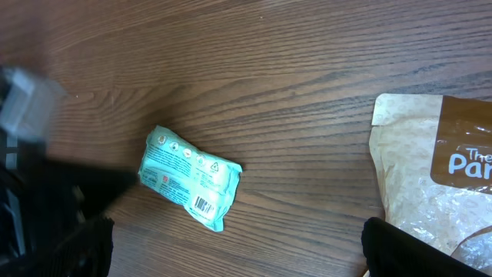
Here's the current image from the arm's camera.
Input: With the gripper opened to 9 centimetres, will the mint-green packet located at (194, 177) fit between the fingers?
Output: yes
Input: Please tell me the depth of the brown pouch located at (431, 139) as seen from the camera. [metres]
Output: 0.189 metres
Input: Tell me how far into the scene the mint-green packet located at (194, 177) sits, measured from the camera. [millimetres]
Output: 279 millimetres
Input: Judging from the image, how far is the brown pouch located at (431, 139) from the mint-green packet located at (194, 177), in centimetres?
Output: 22.3 centimetres
